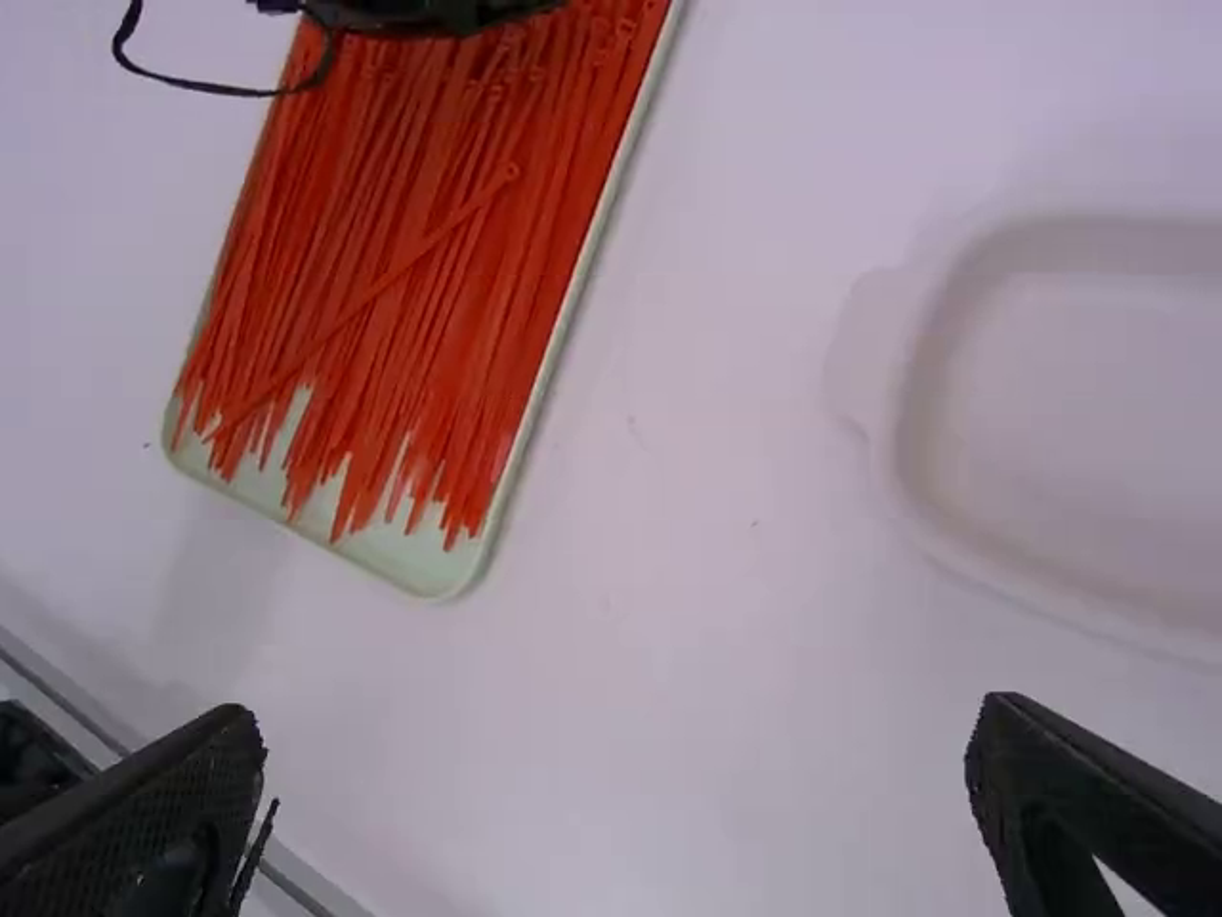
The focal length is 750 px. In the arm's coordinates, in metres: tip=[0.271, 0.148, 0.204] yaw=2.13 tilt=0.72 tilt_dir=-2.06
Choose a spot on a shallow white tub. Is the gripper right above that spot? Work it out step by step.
Shallow white tub: at (1070, 423)
Going straight down, the gripper lands at: (852, 633)
Offset right in the image ≈ 0.085 m
Offset up in the image ≈ 0.080 m
Image right, in the arm's axes = (cos(yaw), sin(yaw)) = (cos(2.13), sin(2.13)) = (-0.531, 0.848)
Image up, in the arm's axes = (-sin(yaw), cos(yaw)) = (-0.848, -0.531)
Move = offset right * image right + offset up * image up = 0.085 * (-0.531, 0.848) + 0.080 * (-0.848, -0.531) = (-0.113, 0.030) m
New position = tip + move = (0.271, 0.148) + (-0.113, 0.030) = (0.158, 0.178) m
Distance to move = sqrt((-0.113)^2 + 0.030^2) = 0.117 m
Lined up (within 0.02 m)? 0.117 >= 0.02, so no
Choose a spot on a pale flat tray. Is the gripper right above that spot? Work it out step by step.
Pale flat tray: at (411, 558)
Going straight down, the gripper lands at: (852, 633)
Offset right in the image ≈ -0.225 m
Offset up in the image ≈ 0.036 m
Image right, in the arm's axes = (cos(yaw), sin(yaw)) = (cos(2.13), sin(2.13)) = (-0.531, 0.848)
Image up, in the arm's axes = (-sin(yaw), cos(yaw)) = (-0.848, -0.531)
Move = offset right * image right + offset up * image up = -0.225 * (-0.531, 0.848) + 0.036 * (-0.848, -0.531) = (0.089, -0.210) m
New position = tip + move = (0.271, 0.148) + (0.089, -0.210) = (0.360, -0.062) m
Distance to move = sqrt(0.089^2 + (-0.210)^2) = 0.228 m
Lined up (within 0.02 m)? 0.228 >= 0.02, so no
